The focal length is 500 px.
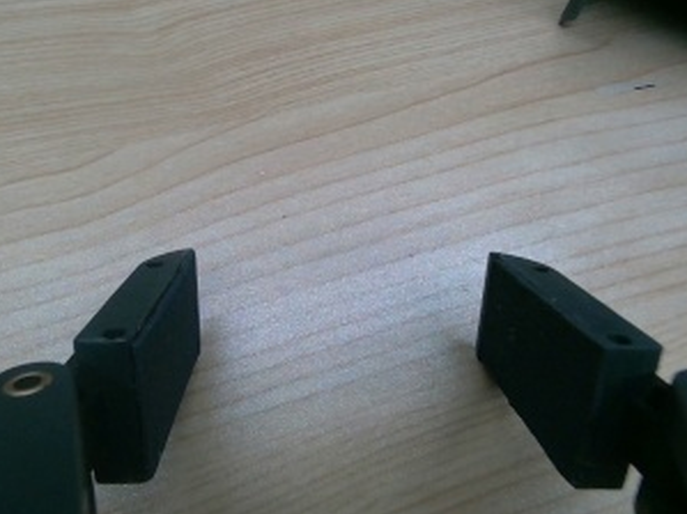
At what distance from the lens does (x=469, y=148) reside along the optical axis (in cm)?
14.3

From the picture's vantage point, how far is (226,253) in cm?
11.9

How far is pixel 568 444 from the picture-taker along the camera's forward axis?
0.238ft

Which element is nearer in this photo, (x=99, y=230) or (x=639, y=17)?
(x=99, y=230)

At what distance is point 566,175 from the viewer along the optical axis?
14.1cm

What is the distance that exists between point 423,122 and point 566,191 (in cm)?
4.2

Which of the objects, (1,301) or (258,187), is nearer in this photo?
(1,301)

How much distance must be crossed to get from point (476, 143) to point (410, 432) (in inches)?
3.24

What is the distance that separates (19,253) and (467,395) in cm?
10.8

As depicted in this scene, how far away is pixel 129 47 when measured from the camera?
0.498 feet

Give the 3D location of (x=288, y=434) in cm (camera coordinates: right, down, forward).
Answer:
(-1.1, 3.6, 9.9)

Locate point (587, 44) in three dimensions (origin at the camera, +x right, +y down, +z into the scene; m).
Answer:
(0.078, -0.069, 0.169)

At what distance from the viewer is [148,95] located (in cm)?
14.2

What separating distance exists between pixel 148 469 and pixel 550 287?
0.066m

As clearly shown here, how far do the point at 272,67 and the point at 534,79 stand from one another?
0.264 ft

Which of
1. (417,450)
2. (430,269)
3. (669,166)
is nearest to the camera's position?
(417,450)

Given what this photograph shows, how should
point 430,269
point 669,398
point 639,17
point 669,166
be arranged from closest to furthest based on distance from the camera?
1. point 669,398
2. point 430,269
3. point 669,166
4. point 639,17

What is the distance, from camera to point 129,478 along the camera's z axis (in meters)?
0.066

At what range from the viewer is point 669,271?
128mm

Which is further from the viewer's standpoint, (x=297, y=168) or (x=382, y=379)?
(x=297, y=168)

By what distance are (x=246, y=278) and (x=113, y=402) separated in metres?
0.055

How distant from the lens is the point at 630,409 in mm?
68

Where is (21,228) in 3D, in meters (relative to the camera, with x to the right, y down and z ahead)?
(-0.080, -0.007, 0.116)
